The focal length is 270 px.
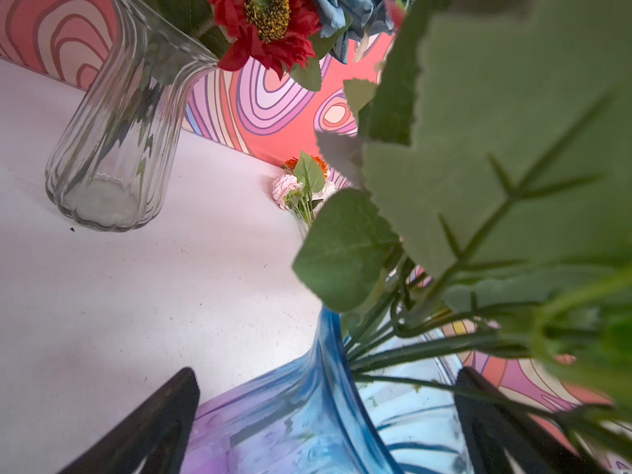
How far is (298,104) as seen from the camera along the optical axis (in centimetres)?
63.8

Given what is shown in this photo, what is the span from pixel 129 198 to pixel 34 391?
166 millimetres

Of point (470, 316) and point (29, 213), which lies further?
point (29, 213)

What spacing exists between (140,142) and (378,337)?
0.875ft

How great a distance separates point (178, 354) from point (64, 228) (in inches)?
6.38

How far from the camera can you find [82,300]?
243mm

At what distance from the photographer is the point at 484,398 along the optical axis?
0.08 metres

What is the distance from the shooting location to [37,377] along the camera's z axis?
7.78 inches

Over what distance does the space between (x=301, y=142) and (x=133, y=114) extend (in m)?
0.53

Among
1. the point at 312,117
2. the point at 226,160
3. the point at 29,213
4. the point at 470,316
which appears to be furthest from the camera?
the point at 312,117

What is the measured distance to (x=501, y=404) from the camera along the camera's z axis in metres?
0.07

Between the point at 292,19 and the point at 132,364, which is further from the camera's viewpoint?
the point at 132,364

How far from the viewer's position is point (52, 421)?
190 millimetres

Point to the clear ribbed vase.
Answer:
(108,164)

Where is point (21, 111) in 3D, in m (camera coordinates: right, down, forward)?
(-0.344, -0.138, 0.321)

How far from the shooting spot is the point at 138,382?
0.23 metres

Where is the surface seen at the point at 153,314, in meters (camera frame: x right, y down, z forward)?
(-0.163, 0.073, 0.274)

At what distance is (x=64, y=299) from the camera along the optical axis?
23.5cm
